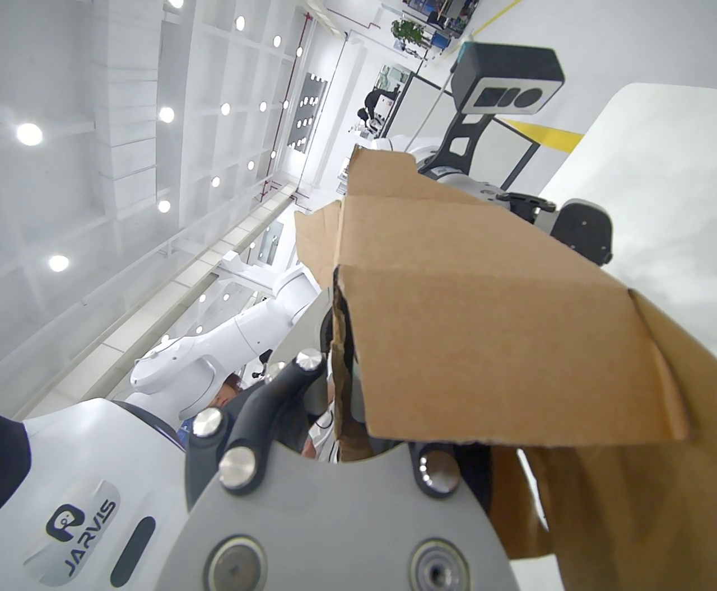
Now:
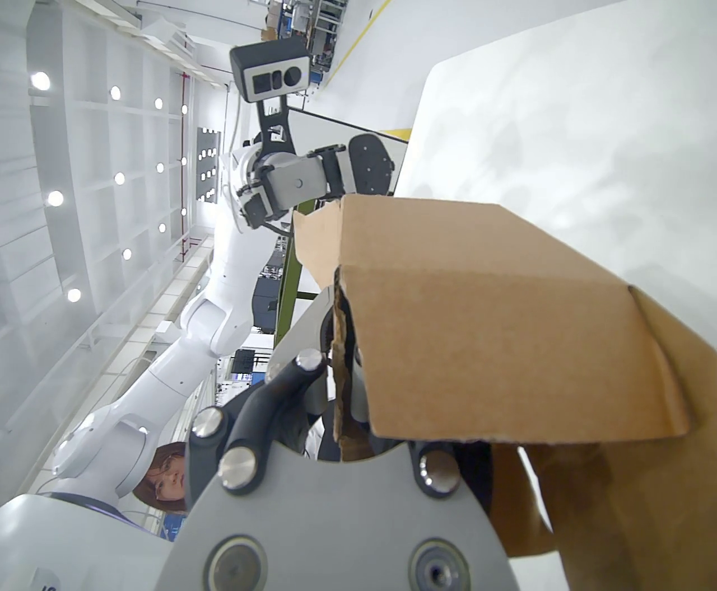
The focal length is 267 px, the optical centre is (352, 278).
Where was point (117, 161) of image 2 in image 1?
[227, 91]
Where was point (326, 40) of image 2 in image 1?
[465, 3]
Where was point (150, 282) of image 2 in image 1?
[229, 212]
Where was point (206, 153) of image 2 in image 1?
[308, 101]
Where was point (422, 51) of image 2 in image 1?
[578, 42]
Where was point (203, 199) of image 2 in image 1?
[293, 146]
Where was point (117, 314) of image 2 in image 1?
[195, 233]
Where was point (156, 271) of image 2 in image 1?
[236, 203]
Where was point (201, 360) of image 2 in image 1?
[281, 327]
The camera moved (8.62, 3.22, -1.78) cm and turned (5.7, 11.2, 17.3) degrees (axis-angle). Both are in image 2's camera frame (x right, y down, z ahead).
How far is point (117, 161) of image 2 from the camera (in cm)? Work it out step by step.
Match in image 1: (227, 91)
Lens distortion: too large to triangulate
Depth by eye ≈ 405.5 cm
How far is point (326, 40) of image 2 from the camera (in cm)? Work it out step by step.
Match in image 1: (465, 3)
Lens distortion: too large to triangulate
Depth by eye ≈ 363.7 cm
